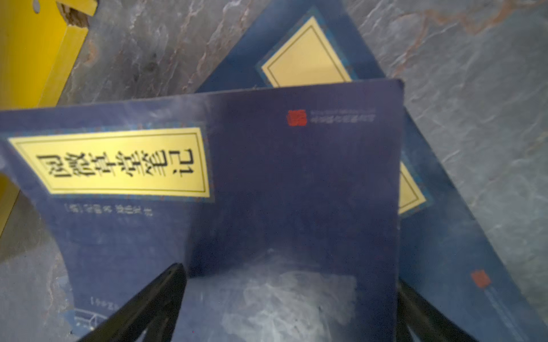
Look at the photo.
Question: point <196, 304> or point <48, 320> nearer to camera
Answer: point <196, 304>

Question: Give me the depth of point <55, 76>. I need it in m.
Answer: 0.166 meters

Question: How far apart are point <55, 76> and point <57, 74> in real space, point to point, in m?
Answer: 0.002 meters

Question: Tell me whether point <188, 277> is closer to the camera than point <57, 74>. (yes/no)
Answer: yes

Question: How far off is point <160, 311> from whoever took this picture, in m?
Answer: 0.079 meters

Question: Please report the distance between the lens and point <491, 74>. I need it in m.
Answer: 0.082 meters

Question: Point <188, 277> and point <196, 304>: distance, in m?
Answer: 0.015 meters

